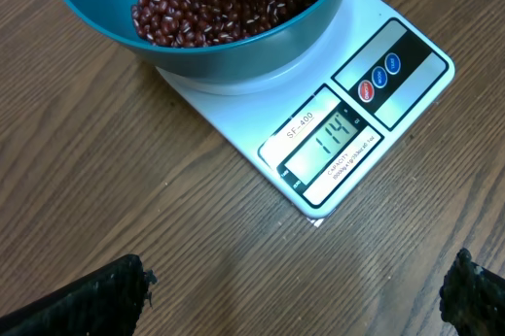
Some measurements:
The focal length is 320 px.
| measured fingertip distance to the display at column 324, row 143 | 127 mm |
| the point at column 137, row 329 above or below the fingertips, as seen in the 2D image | Below |
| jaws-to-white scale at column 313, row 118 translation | Right: 9 mm, up: 4 mm, forward: 135 mm |
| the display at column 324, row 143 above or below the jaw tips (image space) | Above |
